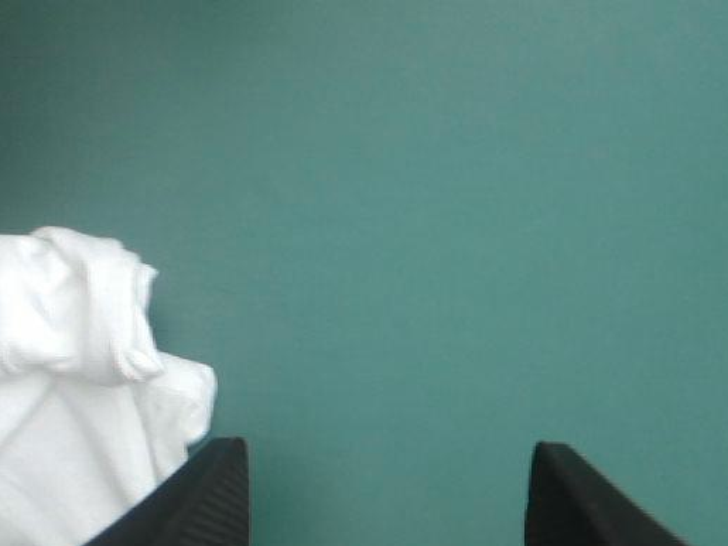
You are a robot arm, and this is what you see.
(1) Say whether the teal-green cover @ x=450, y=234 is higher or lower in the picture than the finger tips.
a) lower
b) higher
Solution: b) higher
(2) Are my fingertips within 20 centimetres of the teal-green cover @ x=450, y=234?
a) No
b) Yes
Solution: a) No
